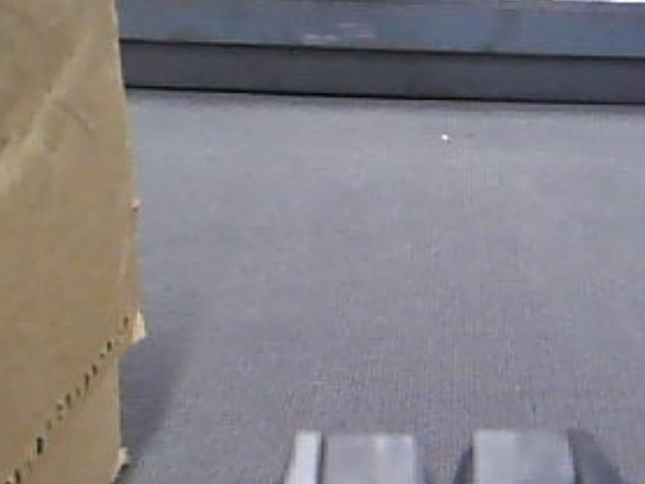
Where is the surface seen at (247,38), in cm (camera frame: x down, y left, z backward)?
(-18.2, 6.6, -103.3)

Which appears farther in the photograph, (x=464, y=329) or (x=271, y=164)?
(x=271, y=164)

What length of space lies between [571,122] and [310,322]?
42.1 cm

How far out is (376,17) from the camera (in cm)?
100.0

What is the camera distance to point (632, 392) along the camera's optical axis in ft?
1.593

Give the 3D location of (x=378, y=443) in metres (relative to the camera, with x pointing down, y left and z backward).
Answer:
(0.019, -0.005, -0.109)

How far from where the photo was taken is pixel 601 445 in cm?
57.9

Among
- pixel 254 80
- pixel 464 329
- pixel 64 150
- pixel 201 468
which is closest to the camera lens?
pixel 64 150

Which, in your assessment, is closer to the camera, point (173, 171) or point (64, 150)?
point (64, 150)

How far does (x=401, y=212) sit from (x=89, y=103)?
0.357 m

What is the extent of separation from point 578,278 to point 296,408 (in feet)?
0.600

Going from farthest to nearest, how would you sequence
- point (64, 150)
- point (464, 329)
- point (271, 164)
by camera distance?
point (271, 164) > point (464, 329) > point (64, 150)

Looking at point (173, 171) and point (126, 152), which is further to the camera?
point (173, 171)

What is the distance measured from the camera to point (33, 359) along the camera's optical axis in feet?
0.969

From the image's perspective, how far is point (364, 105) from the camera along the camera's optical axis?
976 millimetres

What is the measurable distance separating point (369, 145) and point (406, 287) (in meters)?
0.269

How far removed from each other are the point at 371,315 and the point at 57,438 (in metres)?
0.247

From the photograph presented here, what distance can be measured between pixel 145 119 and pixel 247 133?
0.388ft

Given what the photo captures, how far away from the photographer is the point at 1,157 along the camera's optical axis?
0.270 metres

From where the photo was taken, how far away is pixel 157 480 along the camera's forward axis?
1.427 ft

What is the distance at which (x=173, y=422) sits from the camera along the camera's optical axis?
482 millimetres

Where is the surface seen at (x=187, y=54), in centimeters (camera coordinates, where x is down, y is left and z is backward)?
(-17.3, 12.4, -107.6)

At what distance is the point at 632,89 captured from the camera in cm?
97.5
